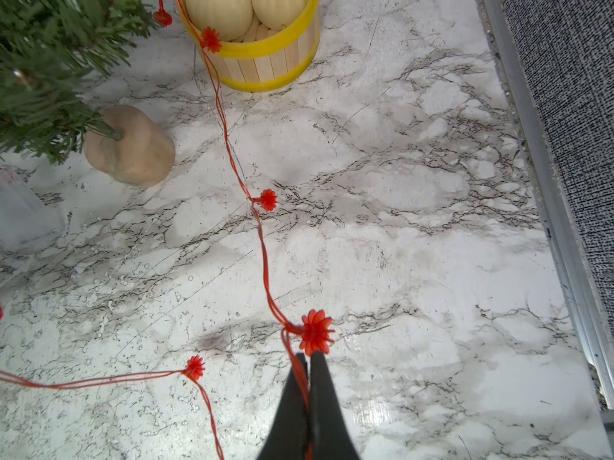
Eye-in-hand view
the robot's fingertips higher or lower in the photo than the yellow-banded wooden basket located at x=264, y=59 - Lower.
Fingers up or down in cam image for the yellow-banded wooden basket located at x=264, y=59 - Up.
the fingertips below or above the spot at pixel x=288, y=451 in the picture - Above.
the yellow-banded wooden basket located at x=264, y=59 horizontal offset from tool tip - Left 5.1 cm.
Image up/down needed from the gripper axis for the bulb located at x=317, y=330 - Up.
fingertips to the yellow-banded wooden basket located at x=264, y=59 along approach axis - 26.8 cm.
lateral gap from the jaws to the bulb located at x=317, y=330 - Right 0.2 cm.
